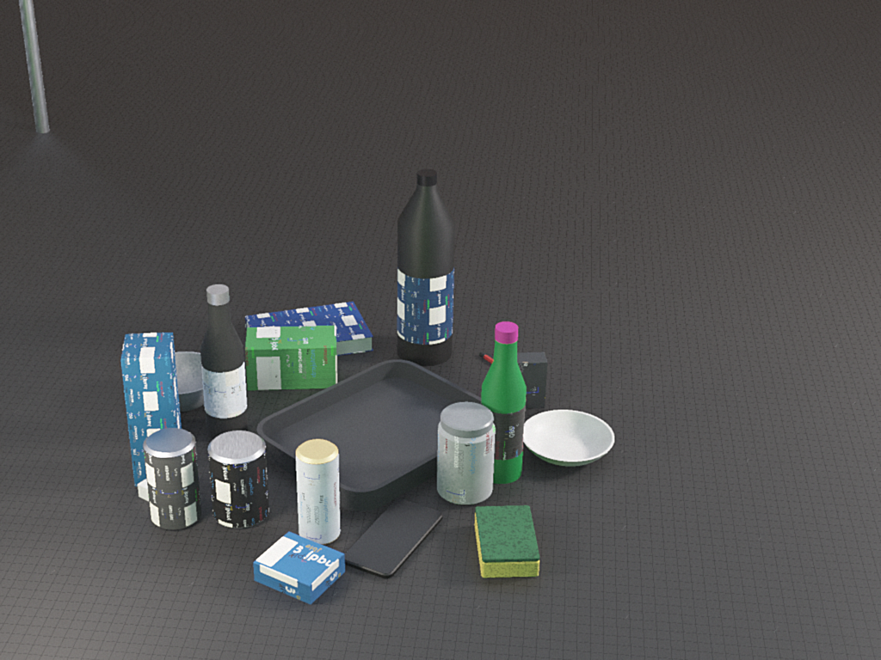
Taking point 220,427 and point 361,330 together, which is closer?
point 220,427

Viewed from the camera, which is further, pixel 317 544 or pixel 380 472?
pixel 380 472

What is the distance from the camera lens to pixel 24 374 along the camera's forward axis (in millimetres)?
2130

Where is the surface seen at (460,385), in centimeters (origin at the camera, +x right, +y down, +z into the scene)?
(3.1, 8.6, 212.4)

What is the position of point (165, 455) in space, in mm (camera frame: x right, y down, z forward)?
(-346, 159, 1734)

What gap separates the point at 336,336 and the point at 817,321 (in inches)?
32.02

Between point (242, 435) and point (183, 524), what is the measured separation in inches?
5.45

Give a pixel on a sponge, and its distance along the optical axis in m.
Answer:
[506,541], 1.736 m

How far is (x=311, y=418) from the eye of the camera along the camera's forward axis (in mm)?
2028

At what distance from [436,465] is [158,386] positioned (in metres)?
0.395

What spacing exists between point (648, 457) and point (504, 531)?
0.307 meters

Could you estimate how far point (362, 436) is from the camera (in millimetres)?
1990

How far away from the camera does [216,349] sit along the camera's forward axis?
1.908 m

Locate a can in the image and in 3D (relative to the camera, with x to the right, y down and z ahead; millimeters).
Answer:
(238, 479), at (-258, 191, 1757)

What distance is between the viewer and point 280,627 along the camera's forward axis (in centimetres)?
163.4

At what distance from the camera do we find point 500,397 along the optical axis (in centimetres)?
183.1

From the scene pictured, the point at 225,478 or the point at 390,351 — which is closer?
the point at 225,478

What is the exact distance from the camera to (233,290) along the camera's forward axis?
2389mm

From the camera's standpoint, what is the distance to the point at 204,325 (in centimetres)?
227.7
